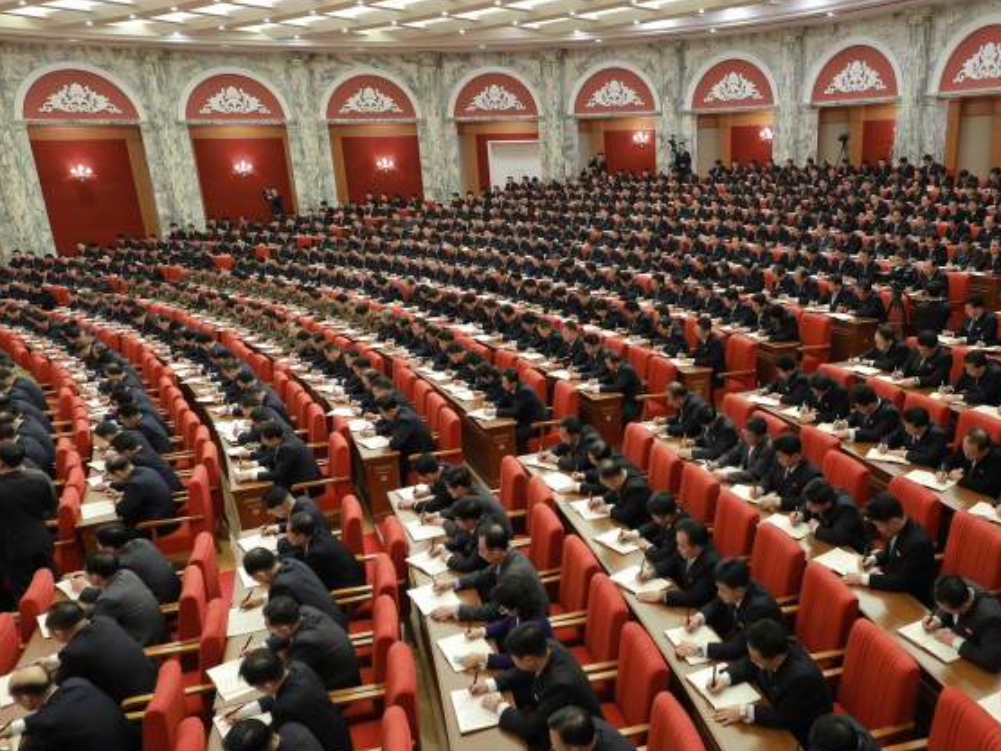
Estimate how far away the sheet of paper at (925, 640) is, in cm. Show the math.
Edges: (905, 625), (957, 660)
Physical size ≈ 29.9 cm
Size in pixels = √((957 - 905)² + (660 - 625)²) = 63 px
Focal length ≈ 850 px
Depth = focal length × physical size / size in pixels = 850 × 29.9 / 63 = 403.4 cm
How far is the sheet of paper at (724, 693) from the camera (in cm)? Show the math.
Edges: (687, 676), (759, 698)
Physical size ≈ 34.9 cm
Size in pixels = √((759 - 687)² + (698 - 676)²) = 75 px
Depth = focal length × physical size / size in pixels = 850 × 34.9 / 75 = 395.5 cm
